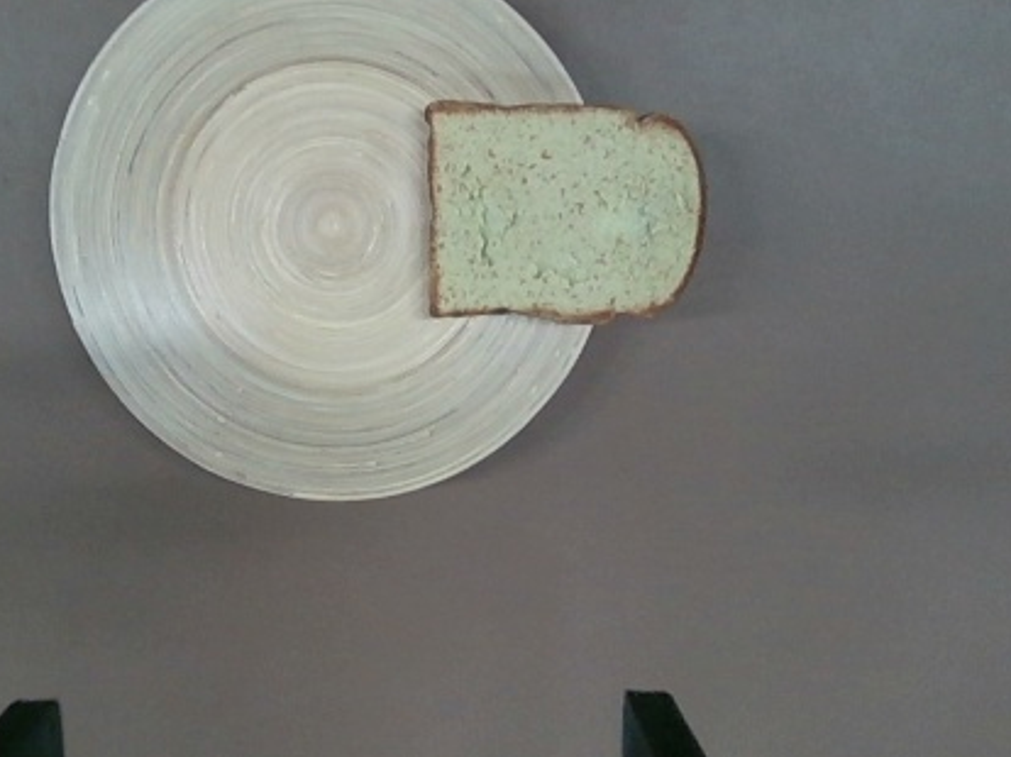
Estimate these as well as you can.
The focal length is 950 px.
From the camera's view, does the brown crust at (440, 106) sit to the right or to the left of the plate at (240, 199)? right
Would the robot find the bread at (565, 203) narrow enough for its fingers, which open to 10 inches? yes
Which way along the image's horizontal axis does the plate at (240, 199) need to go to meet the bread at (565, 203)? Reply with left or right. right
